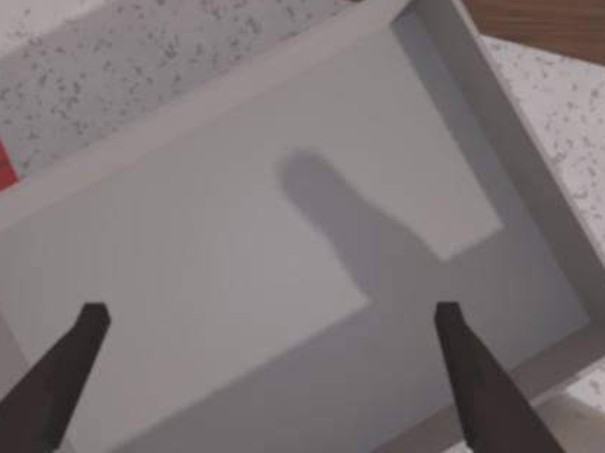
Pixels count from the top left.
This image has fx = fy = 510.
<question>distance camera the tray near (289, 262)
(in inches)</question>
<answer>11.6 inches</answer>
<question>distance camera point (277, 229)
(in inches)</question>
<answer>11.6 inches</answer>
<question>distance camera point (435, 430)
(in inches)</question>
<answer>10.7 inches</answer>
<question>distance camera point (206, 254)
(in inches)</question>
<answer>11.5 inches</answer>
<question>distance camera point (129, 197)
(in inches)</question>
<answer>11.5 inches</answer>
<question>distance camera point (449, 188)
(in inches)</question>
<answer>11.7 inches</answer>
